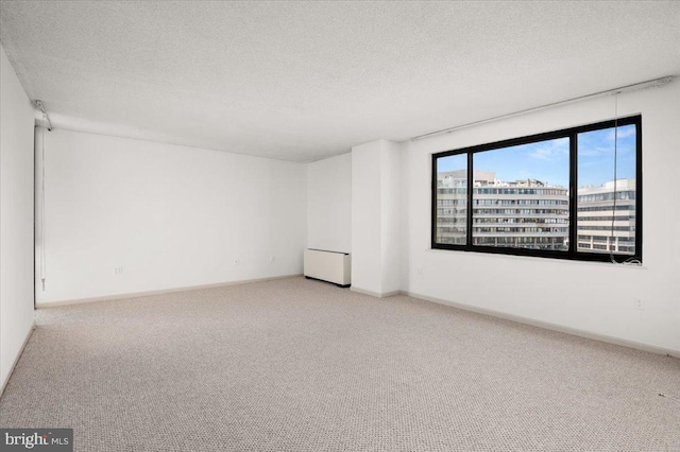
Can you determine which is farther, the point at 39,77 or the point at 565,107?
the point at 565,107

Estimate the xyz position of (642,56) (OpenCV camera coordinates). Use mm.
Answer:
(2464, -1381, 2963)

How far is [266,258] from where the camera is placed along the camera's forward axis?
25.2 feet

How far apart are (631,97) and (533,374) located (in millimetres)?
2958

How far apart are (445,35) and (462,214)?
3.33 meters

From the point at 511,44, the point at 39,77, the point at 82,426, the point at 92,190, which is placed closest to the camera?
the point at 82,426

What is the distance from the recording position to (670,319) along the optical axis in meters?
3.43

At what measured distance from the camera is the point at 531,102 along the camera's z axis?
4090 mm

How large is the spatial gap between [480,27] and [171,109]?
3537 millimetres

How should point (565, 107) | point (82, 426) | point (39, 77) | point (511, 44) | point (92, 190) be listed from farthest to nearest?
point (92, 190) → point (565, 107) → point (39, 77) → point (511, 44) → point (82, 426)

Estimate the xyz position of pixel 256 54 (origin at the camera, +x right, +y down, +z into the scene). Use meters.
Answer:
(-0.67, -1.38, 2.92)

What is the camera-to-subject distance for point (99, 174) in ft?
18.7

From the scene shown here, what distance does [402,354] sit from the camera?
3.48m

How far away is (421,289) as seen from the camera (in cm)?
593

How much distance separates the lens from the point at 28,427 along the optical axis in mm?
2232

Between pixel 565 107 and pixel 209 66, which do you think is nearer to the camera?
pixel 209 66

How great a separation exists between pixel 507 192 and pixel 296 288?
3.99 m

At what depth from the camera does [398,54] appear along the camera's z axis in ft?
9.59

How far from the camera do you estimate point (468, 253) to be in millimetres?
5289

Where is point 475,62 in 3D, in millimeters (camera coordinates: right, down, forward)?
(1140, -1381, 3059)

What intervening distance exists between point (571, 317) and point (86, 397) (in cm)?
469

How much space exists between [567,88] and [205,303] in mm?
5393

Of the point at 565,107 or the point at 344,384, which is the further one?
the point at 565,107
